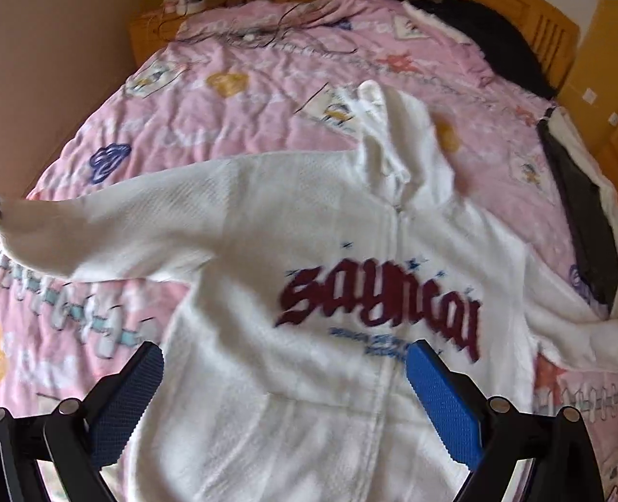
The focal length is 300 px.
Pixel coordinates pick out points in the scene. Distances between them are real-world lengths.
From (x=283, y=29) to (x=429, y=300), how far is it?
38.31 inches

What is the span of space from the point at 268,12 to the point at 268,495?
4.013 ft

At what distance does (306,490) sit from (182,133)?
645mm

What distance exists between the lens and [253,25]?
2.585 feet

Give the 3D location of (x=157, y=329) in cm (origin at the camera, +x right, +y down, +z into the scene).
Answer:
(-20.7, 10.8, 36.2)

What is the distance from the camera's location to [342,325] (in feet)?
1.259

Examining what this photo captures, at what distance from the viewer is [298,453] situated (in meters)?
0.294

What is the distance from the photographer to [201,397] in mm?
313

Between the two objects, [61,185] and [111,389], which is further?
[61,185]

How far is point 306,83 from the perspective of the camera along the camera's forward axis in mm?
682

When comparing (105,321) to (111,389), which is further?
(105,321)

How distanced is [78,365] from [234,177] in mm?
396

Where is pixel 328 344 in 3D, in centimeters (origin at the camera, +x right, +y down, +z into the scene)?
(2.6, 11.9, 36.8)

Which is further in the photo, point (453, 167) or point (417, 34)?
point (417, 34)

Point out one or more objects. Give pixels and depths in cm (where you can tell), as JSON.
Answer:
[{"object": "white zip-up hoodie", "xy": [309, 259], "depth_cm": 42.9}, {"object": "pink bedspread", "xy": [196, 105], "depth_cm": 58.8}, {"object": "grey garment", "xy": [584, 230]}]

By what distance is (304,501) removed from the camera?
0.861 ft

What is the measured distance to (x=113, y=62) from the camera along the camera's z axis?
1173mm

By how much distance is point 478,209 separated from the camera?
1.704 ft
